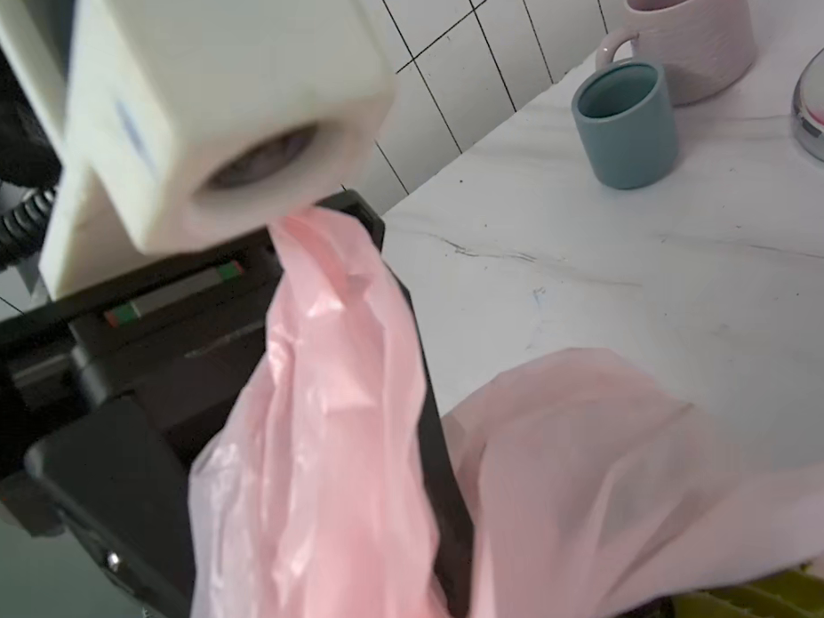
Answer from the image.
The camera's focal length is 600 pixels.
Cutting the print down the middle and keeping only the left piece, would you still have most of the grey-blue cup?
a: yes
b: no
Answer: b
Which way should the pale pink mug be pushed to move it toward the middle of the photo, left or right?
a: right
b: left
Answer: b
